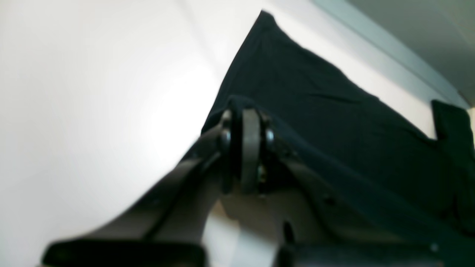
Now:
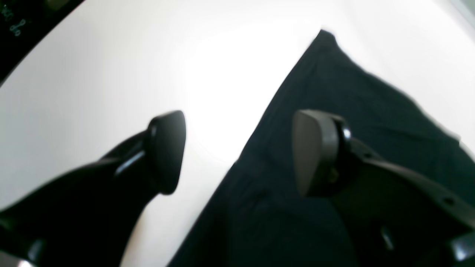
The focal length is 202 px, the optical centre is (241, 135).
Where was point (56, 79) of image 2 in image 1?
out of view
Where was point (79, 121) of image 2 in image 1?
out of view
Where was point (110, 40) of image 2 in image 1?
out of view
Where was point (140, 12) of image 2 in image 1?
out of view
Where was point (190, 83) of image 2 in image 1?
out of view
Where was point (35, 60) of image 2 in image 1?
out of view
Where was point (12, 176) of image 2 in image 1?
out of view
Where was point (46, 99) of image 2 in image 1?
out of view
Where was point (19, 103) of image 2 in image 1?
out of view
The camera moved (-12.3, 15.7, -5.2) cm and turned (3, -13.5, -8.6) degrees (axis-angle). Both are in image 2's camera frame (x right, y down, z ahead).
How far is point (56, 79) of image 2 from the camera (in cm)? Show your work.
Same point in image 1: out of view, so can't triangulate
Depth ≈ 21.4 cm
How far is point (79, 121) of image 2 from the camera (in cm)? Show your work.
Same point in image 1: out of view, so can't triangulate
Depth ≈ 21.0 cm
